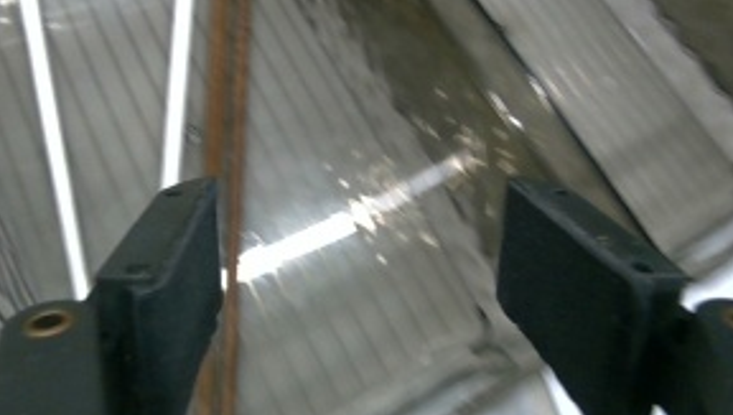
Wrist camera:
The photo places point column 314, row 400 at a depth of 19.9 centimeters.
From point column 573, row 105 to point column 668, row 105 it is 5.6 centimeters.
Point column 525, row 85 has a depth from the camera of 18.1 centimeters.
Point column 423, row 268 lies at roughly 22.8 centimeters from the camera.
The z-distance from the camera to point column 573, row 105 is 28.2 centimeters.
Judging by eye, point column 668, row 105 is 29.9 centimeters from the camera.
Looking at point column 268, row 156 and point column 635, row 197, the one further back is point column 635, row 197.
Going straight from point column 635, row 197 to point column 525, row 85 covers 12.2 centimeters.
